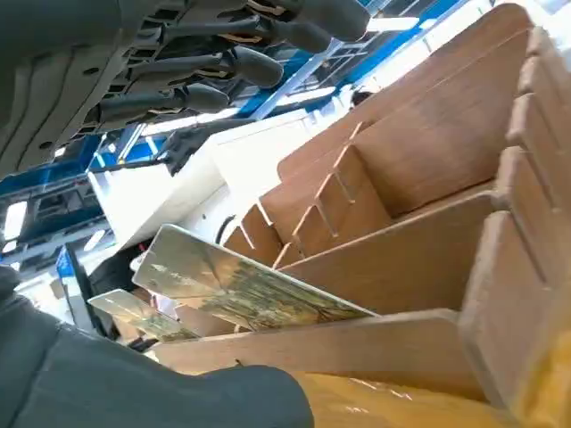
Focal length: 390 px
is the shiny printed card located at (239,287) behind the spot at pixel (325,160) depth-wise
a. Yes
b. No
b.
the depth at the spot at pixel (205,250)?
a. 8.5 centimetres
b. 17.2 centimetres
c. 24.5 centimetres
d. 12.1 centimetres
a.
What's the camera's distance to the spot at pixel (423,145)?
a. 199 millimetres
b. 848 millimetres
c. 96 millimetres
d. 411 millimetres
a.
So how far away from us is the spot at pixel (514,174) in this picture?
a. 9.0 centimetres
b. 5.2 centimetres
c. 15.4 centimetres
a.
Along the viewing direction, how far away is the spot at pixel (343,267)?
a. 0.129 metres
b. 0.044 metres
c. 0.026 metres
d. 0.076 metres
a.
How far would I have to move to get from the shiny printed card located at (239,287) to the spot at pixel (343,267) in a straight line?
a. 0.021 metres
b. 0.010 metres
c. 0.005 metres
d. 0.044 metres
d.
